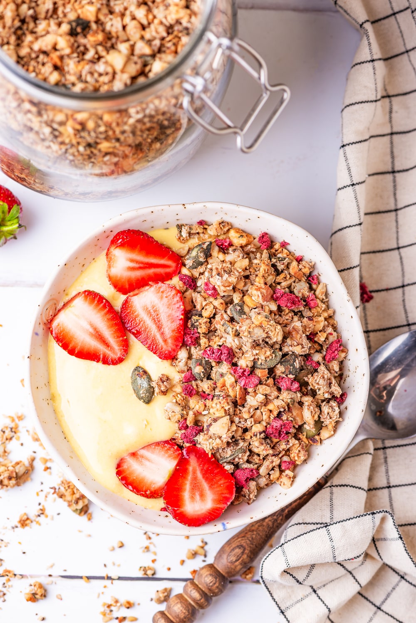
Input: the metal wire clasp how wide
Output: about 3.4cm
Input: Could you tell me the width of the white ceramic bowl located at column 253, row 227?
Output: about 15.3cm
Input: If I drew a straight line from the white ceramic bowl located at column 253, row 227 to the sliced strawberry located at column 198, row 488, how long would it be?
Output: about 12.7cm
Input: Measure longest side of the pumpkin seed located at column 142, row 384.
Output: about 1.8cm
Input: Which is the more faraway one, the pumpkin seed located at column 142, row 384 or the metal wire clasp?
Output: the pumpkin seed
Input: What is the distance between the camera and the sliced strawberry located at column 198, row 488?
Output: about 41.0cm
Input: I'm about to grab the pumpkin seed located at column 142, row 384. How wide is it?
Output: about 0.9cm
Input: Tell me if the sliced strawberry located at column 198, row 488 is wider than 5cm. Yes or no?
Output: no
